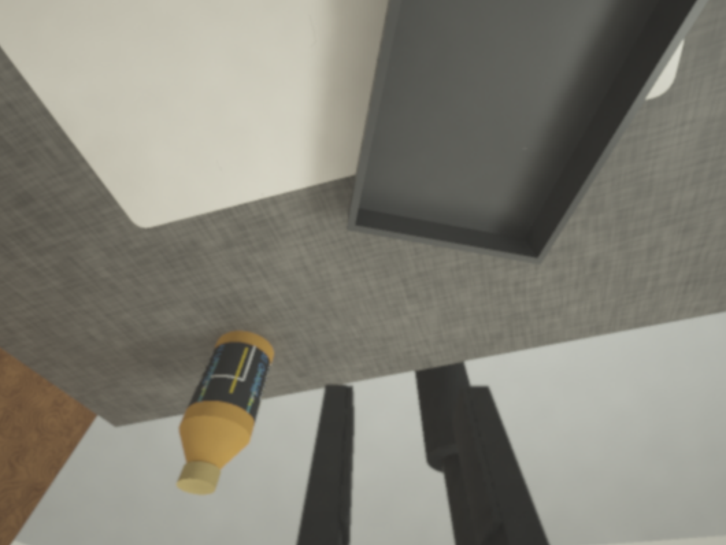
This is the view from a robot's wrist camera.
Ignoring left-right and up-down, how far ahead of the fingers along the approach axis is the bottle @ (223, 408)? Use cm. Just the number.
10.9
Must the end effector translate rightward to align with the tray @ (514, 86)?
Yes
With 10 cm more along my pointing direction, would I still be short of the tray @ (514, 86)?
Yes
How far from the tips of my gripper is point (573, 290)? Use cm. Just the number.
29.3
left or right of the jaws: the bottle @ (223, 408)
left
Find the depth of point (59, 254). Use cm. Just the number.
30.6
